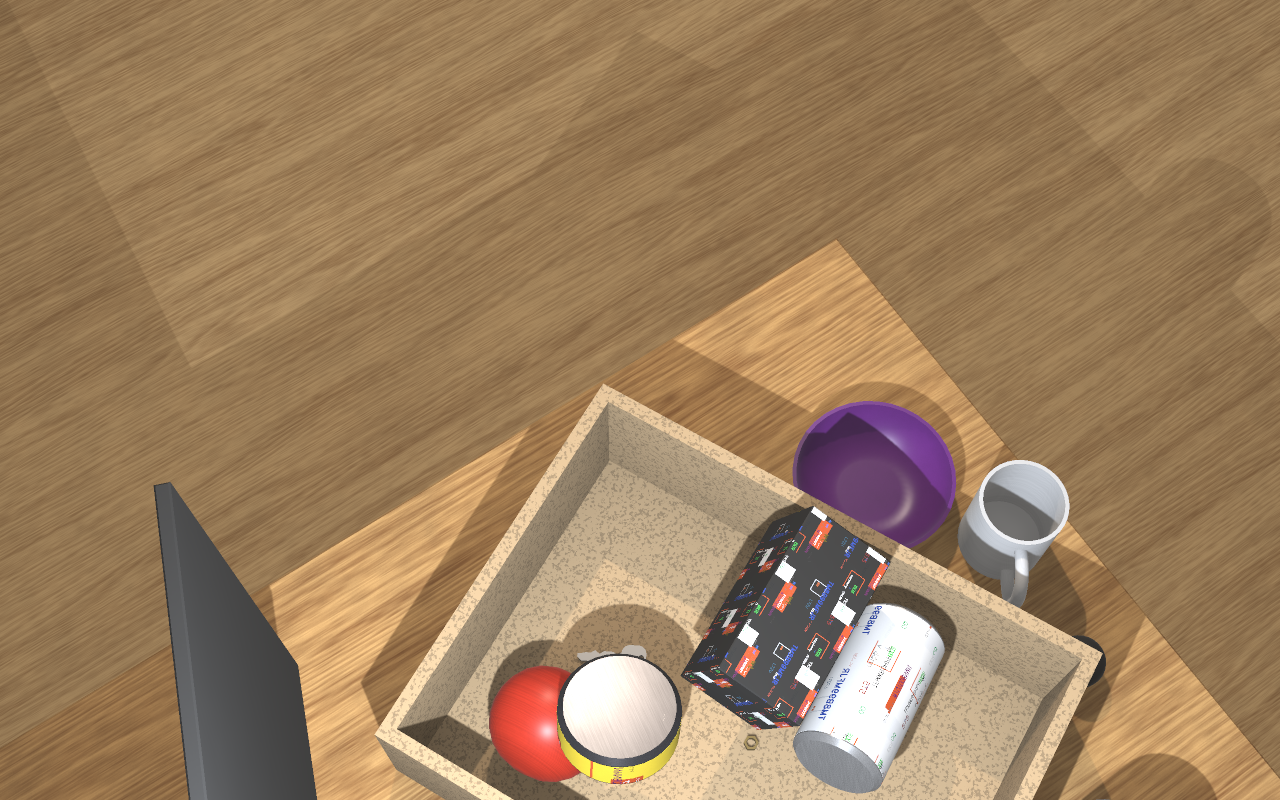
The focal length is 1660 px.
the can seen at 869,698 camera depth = 1.1 metres.
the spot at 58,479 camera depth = 2.3 metres.
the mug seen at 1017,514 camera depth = 1.3 metres.
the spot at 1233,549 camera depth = 2.2 metres.
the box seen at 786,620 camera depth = 1.1 metres.
